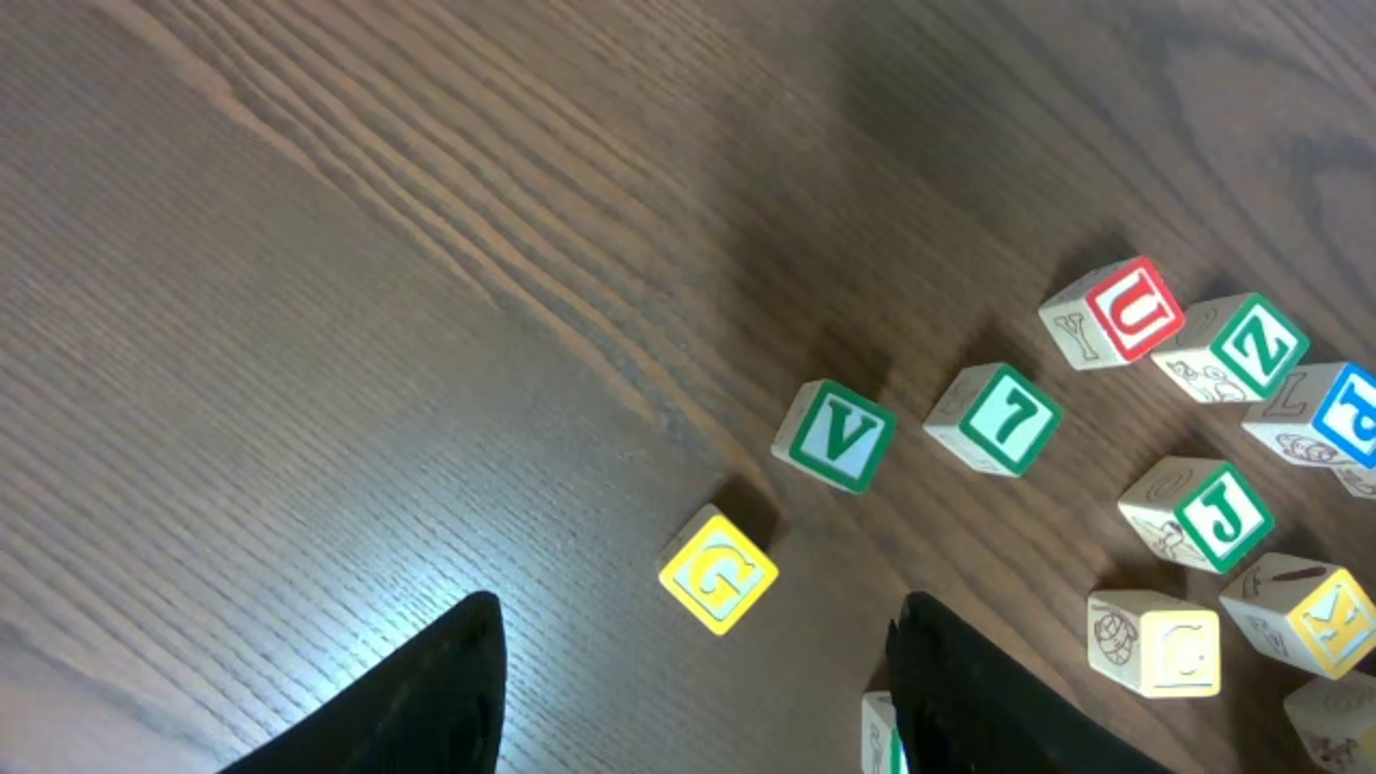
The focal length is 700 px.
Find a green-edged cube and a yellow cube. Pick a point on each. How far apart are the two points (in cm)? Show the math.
Green-edged cube: at (996, 418), depth: about 24.3 cm
Yellow cube: at (719, 572), depth: about 23.2 cm
Gap across the image: about 11.0 cm
Depth gap = 24.3 - 23.2 = 1.1 cm
Distance = sqrt(gap across the image^2 + depth gap^2) = sqrt(11.0^2 + 1.1^2) = 11.1 cm
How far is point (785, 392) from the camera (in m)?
0.27
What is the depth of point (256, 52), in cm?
25.7
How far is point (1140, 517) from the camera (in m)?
0.27
